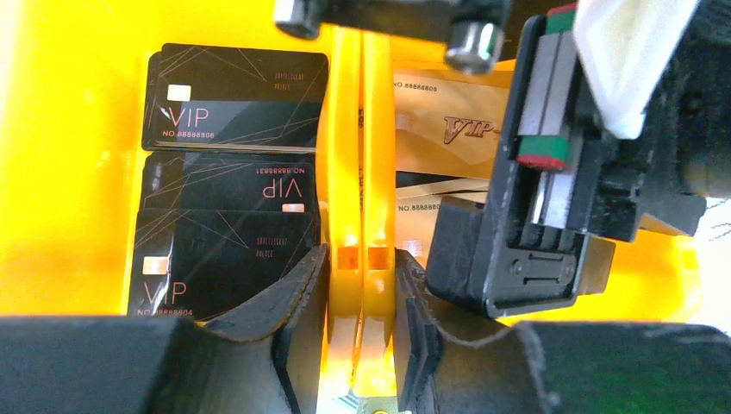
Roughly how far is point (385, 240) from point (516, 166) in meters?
0.051

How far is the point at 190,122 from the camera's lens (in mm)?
188

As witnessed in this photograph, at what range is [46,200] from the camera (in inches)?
5.42

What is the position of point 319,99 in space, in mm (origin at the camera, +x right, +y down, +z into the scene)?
(-25, -58, 194)

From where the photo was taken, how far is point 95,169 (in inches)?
6.24

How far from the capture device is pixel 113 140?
16.8 cm

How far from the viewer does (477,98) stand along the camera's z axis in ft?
0.680

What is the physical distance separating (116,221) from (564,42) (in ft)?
0.608

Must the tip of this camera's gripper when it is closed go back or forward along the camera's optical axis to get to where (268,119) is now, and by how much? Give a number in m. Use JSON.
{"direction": "forward", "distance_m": 0.042}

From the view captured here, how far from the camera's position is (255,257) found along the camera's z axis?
183mm

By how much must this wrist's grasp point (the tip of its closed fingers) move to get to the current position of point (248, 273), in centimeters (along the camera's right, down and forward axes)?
(-5.6, 1.2, 3.2)

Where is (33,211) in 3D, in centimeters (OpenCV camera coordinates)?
(-12.1, 0.0, 13.3)

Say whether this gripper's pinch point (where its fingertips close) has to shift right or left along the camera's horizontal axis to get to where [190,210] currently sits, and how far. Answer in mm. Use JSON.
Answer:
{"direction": "left", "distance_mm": 85}

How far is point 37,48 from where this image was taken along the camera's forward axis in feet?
0.451

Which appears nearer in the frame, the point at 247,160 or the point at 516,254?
the point at 516,254

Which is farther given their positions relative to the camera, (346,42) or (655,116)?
(346,42)

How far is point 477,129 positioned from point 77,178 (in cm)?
19.0

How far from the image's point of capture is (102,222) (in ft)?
0.527

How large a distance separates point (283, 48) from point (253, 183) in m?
0.072

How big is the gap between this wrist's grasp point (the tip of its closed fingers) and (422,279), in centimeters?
4.5

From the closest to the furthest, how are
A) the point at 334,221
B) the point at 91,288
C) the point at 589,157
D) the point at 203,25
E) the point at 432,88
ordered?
the point at 589,157
the point at 334,221
the point at 91,288
the point at 203,25
the point at 432,88

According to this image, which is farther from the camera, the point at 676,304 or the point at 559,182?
the point at 676,304

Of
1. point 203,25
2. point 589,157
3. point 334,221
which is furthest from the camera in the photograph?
point 203,25

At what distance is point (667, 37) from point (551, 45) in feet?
0.068

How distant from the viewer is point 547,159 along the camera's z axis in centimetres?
7.7

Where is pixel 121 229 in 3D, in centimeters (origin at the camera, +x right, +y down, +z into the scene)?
(-11.5, 0.9, 17.1)

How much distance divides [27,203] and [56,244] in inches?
0.72
